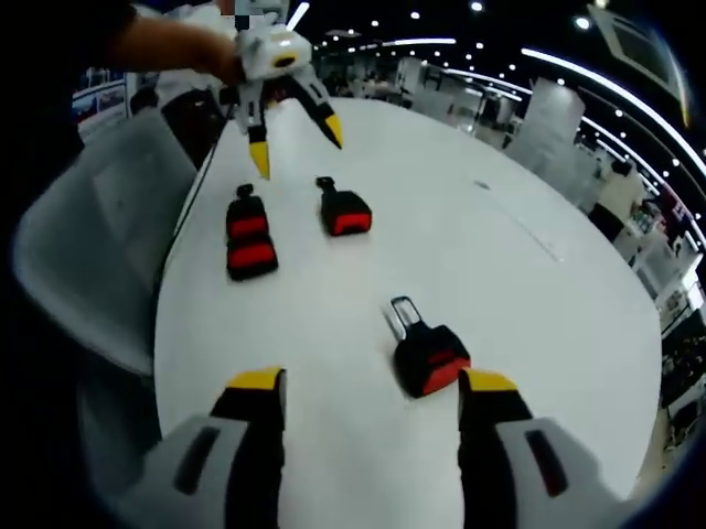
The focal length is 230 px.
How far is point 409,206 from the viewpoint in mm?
351

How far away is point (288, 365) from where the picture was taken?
0.170m

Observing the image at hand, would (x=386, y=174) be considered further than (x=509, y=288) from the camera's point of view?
Yes

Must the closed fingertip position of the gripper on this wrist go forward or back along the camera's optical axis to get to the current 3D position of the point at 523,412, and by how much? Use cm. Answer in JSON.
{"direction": "back", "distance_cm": 6.8}

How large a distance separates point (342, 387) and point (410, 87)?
19.688 feet

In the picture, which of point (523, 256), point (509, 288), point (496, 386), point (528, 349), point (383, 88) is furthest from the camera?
point (383, 88)

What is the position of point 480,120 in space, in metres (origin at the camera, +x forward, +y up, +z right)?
(3.928, 3.363, 2.670)

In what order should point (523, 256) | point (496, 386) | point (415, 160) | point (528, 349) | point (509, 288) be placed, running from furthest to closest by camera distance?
point (415, 160), point (523, 256), point (509, 288), point (528, 349), point (496, 386)

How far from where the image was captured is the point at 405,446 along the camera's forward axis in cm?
13.6

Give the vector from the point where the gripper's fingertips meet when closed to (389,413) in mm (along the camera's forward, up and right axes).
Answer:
(28, -47, 18)

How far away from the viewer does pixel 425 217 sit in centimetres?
33.5

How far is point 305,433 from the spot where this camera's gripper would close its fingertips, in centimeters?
7.2

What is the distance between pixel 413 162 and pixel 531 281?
377 millimetres

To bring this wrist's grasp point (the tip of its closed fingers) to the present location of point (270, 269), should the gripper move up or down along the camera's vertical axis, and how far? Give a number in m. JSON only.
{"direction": "up", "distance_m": 0.063}

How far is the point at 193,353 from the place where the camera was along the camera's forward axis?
15.7 centimetres

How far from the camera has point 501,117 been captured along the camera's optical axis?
11.682 feet

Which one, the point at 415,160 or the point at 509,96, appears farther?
the point at 509,96

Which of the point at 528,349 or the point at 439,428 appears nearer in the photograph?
the point at 439,428

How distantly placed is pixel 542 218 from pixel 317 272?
1.819 ft

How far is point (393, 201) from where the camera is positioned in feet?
1.162

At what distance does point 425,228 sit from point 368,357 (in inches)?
8.04

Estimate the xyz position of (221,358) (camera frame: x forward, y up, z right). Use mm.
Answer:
(161, -74, -117)

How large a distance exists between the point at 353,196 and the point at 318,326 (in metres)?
0.177

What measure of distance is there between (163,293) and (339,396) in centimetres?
21.3

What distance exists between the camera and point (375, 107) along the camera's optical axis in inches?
46.60

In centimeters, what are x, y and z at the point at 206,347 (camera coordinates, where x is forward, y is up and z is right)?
(16.4, -6.7, -13.4)

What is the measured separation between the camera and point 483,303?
23.8 cm
